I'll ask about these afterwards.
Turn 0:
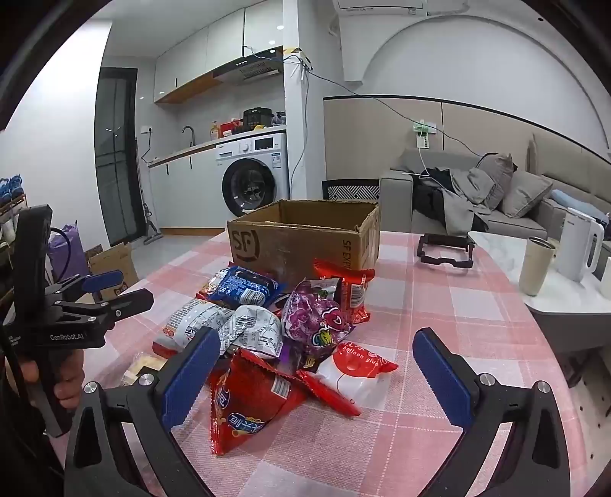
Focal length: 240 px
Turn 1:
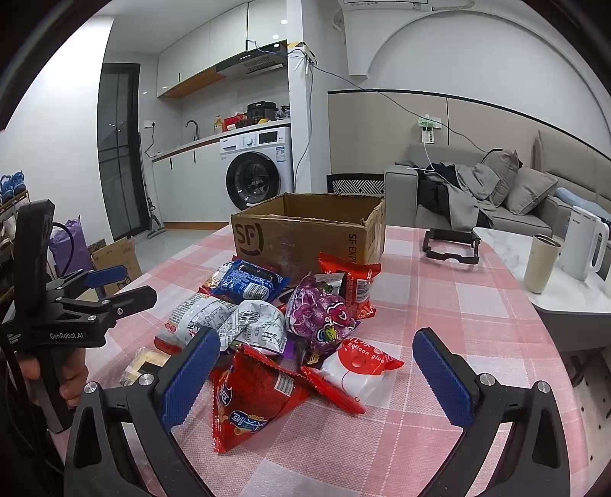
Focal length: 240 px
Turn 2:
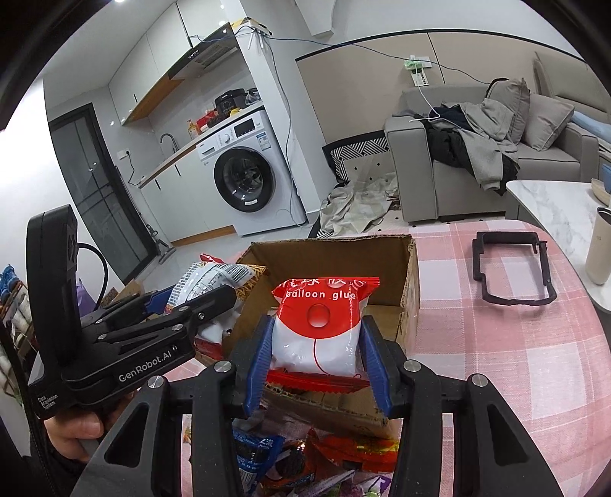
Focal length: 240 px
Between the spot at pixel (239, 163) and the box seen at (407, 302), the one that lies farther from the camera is the spot at pixel (239, 163).
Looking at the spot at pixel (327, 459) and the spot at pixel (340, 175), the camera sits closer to the spot at pixel (327, 459).
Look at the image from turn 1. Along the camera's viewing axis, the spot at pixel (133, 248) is 51 inches out.
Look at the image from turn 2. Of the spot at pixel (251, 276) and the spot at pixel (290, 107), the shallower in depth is the spot at pixel (251, 276).
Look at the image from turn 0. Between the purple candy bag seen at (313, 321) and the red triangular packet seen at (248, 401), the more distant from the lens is the purple candy bag.
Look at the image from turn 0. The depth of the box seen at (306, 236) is 12 inches.
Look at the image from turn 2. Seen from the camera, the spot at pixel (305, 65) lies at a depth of 59 inches.
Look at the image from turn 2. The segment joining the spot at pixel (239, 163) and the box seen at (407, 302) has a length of 70 inches.
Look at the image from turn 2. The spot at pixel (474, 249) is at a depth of 11 inches.
